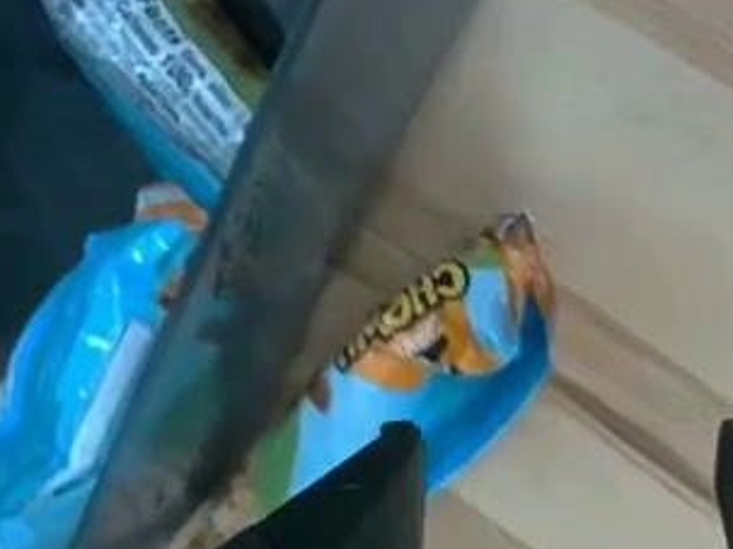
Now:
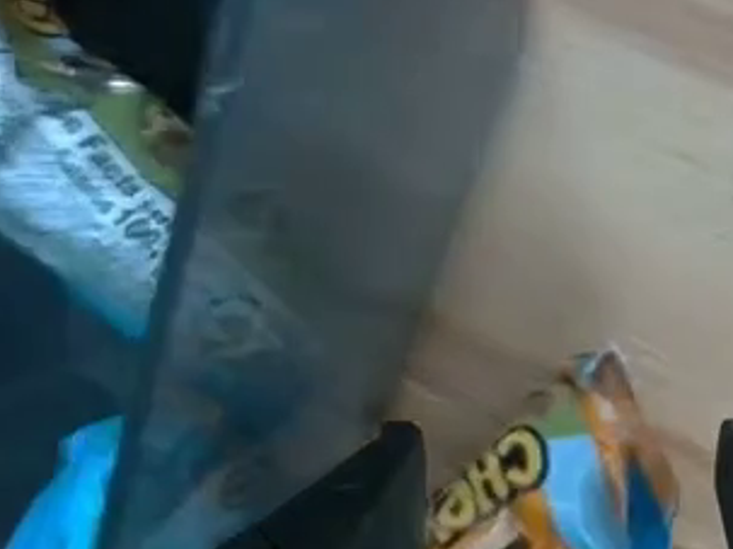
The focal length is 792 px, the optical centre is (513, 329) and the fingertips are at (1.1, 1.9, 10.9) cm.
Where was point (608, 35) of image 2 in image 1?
out of view
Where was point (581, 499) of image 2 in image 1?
[490, 311]
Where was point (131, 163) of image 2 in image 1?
[175, 20]
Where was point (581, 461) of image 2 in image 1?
[492, 286]
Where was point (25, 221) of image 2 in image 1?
[88, 51]
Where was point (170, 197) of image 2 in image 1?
[203, 52]
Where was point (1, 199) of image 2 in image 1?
[72, 30]
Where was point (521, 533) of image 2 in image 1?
[443, 333]
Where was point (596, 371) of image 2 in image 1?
[511, 226]
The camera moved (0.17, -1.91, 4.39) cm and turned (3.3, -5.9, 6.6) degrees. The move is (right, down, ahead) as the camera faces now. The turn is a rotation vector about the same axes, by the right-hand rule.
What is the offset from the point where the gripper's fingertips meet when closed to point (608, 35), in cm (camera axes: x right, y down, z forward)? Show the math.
In image 1: out of view, so can't triangulate
Estimated depth ≈ 12.0 cm
Right of the camera = (x - centre x) · depth / focal length = (608 - 513) · 12.0 / 792 = 1.4 cm
Down from the camera = (y - centre y) · depth / focal length = (35 - 329) · 12.0 / 792 = -4.5 cm
From the fingertips = (right, down, depth) - fingertips = (1.4, -4.5, 12.0) - (1.1, 1.9, 10.9) = (0.3, -6.4, 1.1) cm
Between the fingers? no
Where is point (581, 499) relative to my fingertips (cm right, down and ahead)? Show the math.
In image 1: (490, 311)
Lens distortion: small
Without the rotation = (490, 311) rotated by (-3.3, 5.9, -6.6) degrees = (572, 355)
Parallax in y = 355 - 499 = -144 px
Pixels from centre = 355 - 329 = 26 px
Depth = (focal length · move down - pixels from centre · move ahead) / parallax = (792 · (-1.91) - 26 · 4.39) / (-144) = (-1512.72 - 114.14) / (-144) = -1626.86 / (-144) = 11.3 cm
Right of the camera = (x - centre x) · depth / focal length = (581 - 513) · 11.3 / 792 = 1.0 cm
Down from the camera = (y - centre y) · depth / focal length = (499 - 329) · 11.3 / 792 = 2.4 cm
From the fingertips = (right, down, depth) - fingertips = (1.0, 2.4, 11.3) - (1.1, 1.9, 10.9) = (-0.1, 0.5, 0.4) cm
Between the fingers? yes
